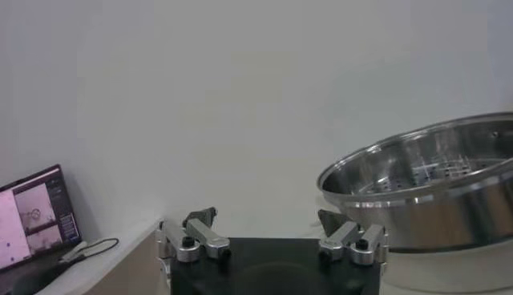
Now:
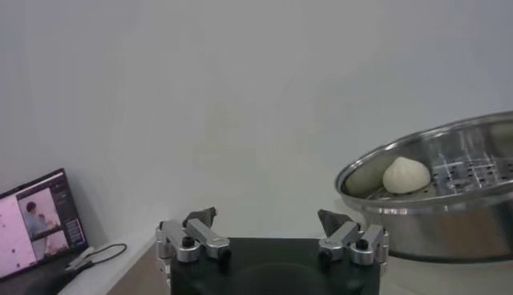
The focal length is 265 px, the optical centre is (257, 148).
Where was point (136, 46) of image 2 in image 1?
[133, 48]
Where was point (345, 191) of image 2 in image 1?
[326, 188]
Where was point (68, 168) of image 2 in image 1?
[64, 164]
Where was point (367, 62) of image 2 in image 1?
[355, 67]
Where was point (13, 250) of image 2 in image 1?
[8, 244]
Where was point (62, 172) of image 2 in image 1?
[58, 168]
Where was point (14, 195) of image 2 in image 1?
[11, 190]
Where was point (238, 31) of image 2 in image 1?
[231, 35]
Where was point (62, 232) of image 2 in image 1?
[56, 226]
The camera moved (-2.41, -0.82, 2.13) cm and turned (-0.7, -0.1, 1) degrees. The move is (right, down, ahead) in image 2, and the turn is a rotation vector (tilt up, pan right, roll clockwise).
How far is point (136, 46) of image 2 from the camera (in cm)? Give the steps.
In image 1: (133, 48)
Lens distortion: small
With the camera's turn undone = (133, 48) rotated by (0.7, 0.1, -1) degrees = (131, 47)
Parallax in x = 131 - 136 = -5 px, too small to triangulate
Estimated depth ≈ 69.7 cm
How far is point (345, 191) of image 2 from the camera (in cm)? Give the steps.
In image 1: (326, 188)
Lens distortion: small
With the camera's turn undone = (326, 188) rotated by (0.7, 0.1, -1) degrees = (327, 184)
Parallax in x = 327 - 345 = -18 px
Pixels from centre = 327 - 257 = 70 px
Depth = (focal length * move right - pixels from centre * move ahead) / parallax = (265 * (-2.41) - 70 * 2.13) / (-18) = (-638.65 - 149.1) / (-18) = -787.75 / (-18) = 43.8 cm
